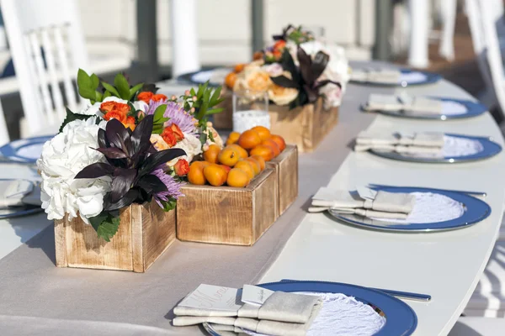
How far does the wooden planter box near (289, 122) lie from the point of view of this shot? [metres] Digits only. 2.847
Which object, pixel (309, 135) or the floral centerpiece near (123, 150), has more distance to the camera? pixel (309, 135)
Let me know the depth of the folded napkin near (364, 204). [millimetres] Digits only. 2260
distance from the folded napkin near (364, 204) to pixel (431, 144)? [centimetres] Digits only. 53.9
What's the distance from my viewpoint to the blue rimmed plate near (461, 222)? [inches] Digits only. 86.7
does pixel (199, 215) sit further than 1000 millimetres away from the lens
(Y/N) Y
